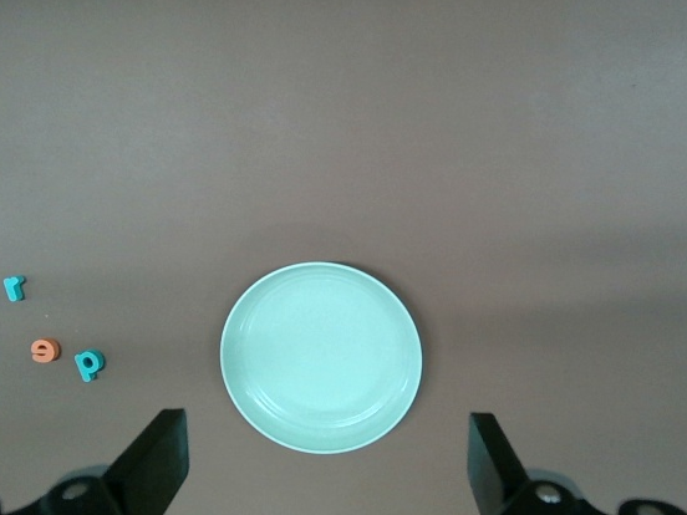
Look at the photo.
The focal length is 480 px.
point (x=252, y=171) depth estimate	46.9 centimeters
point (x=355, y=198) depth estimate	46.3 centimeters
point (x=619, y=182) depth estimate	43.4 centimeters
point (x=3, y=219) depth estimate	50.5 centimeters
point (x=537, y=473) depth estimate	49.3 centimeters
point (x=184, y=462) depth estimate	15.3 centimeters
